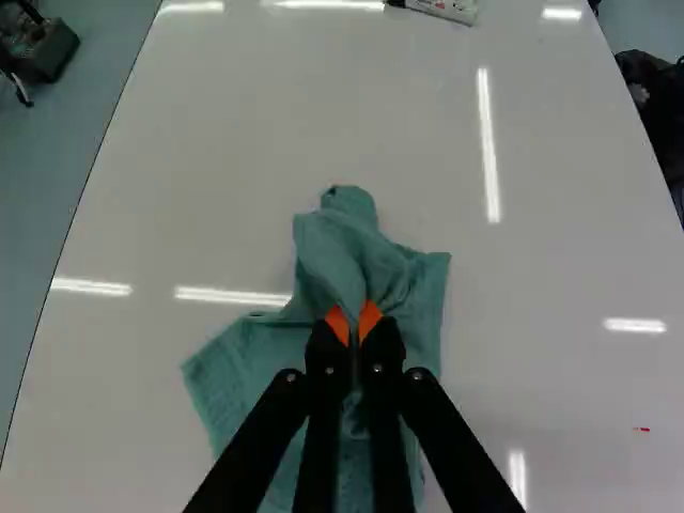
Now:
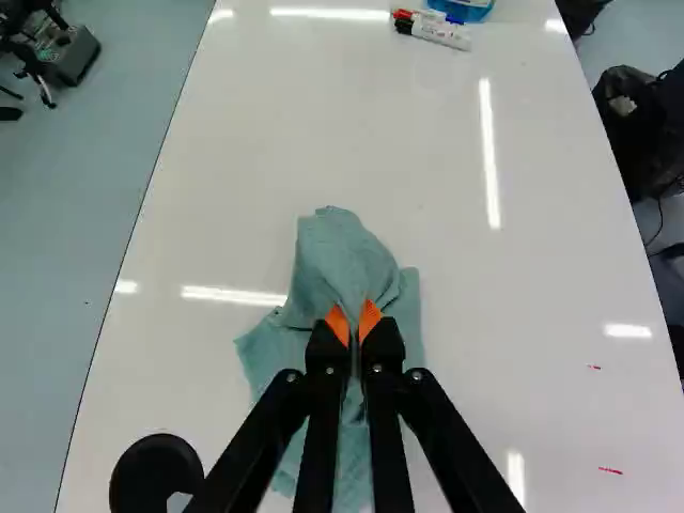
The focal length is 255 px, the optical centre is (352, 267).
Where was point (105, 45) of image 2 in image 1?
[83, 38]
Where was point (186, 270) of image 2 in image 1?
[120, 310]
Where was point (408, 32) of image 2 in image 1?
[402, 5]
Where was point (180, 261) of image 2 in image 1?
[113, 298]
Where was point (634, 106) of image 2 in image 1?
[646, 94]
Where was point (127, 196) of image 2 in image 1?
hidden
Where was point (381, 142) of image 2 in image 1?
[369, 139]
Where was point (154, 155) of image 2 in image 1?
hidden
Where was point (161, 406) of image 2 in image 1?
[90, 491]
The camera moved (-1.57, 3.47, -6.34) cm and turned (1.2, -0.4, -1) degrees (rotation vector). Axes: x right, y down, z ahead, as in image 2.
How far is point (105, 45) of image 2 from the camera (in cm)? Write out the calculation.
In image 1: (83, 38)
Lens distortion: too large to triangulate
Estimated depth ≈ 158.0 cm
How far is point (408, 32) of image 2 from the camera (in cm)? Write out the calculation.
In image 1: (402, 5)
Lens distortion: too large to triangulate
Estimated depth ≈ 39.5 cm
